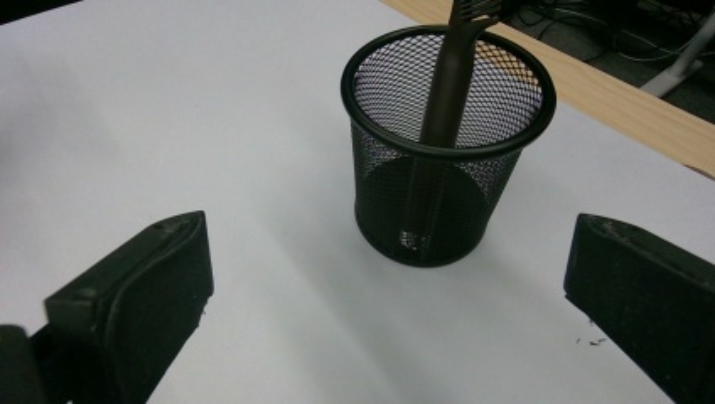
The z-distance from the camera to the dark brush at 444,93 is 15.5 centimetres.
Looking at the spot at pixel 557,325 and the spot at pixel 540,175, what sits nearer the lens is the spot at pixel 557,325.
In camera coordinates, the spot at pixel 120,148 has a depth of 27.9 centimetres.
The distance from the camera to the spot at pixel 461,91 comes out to 15.4 centimetres.
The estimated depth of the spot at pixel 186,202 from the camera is 24.7 centimetres.
